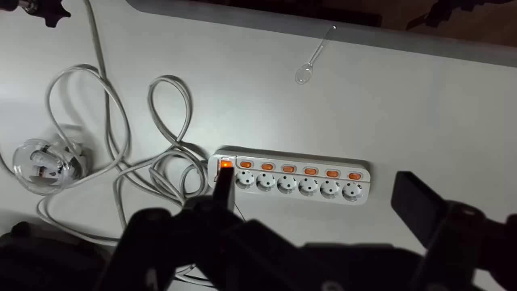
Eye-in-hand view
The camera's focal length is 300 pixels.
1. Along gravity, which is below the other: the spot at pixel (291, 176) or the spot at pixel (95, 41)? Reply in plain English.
The spot at pixel (95, 41) is lower.
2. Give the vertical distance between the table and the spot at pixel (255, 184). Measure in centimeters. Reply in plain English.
It's 3.7 cm up.
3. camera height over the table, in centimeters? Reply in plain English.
The camera is at 58.8 cm.
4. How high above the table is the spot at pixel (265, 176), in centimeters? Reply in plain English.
It's 2.5 cm up.
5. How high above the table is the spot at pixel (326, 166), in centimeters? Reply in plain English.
Its height is 3.7 cm.
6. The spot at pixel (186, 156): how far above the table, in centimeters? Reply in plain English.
It's 1.9 cm up.
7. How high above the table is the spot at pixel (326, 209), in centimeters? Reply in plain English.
Its height is 0.0 cm.
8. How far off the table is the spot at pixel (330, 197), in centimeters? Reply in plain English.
It's 3.2 cm up.
